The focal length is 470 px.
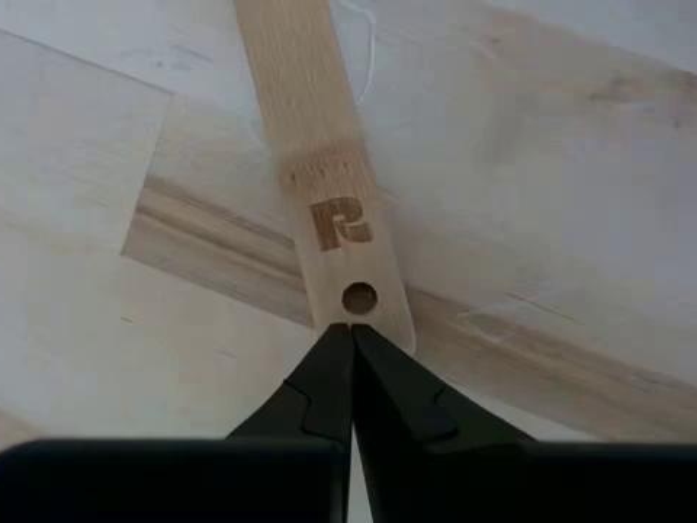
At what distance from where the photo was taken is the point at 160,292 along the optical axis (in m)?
0.113

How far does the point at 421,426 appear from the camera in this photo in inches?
2.47

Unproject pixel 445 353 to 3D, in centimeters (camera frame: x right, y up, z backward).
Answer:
(2.3, -2.2, -11.4)

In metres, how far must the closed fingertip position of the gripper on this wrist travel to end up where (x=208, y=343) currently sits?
0.036

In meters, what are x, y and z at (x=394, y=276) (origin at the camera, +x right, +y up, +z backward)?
(0.010, -0.003, -0.108)

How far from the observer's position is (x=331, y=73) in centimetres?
10.7

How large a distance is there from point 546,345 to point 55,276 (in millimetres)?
120

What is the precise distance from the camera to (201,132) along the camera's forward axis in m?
0.110

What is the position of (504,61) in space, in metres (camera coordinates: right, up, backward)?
(0.035, 0.044, -0.109)

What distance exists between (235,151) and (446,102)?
0.163 ft

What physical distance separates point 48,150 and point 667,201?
145 mm

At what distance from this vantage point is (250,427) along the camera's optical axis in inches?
2.35

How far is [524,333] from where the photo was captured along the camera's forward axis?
0.374ft

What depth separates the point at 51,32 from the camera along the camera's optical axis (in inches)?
4.23

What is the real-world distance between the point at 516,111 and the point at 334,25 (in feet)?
0.148

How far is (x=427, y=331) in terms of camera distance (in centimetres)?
11.4

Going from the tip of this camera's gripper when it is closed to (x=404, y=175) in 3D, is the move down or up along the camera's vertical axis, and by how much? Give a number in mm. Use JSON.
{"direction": "up", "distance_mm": 39}

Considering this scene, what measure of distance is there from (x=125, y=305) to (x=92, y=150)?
0.039m

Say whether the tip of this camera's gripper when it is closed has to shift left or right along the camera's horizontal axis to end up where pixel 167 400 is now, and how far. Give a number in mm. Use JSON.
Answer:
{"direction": "left", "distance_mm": 47}

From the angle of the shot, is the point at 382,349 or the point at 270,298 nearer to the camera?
the point at 382,349

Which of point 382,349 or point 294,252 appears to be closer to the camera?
point 382,349

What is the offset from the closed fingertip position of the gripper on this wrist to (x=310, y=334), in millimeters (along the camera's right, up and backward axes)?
(-11, 1, -4)

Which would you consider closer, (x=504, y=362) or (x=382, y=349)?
(x=382, y=349)

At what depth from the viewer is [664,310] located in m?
0.114

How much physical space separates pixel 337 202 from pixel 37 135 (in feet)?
0.248
